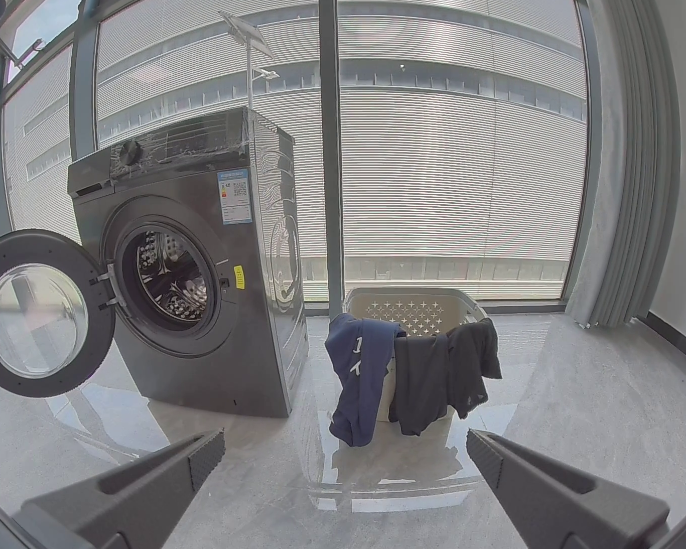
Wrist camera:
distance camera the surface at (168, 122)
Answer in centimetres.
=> 112.3 centimeters
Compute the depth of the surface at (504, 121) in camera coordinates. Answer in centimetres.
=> 111.6 centimeters
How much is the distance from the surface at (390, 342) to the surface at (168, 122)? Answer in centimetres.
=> 151.0 centimeters
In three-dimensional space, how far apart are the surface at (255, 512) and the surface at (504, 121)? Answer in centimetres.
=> 182.7 centimeters
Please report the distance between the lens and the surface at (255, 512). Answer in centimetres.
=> 44.6 centimeters
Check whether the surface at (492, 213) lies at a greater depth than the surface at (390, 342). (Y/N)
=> Y
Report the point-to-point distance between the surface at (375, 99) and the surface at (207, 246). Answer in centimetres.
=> 105.4 centimeters
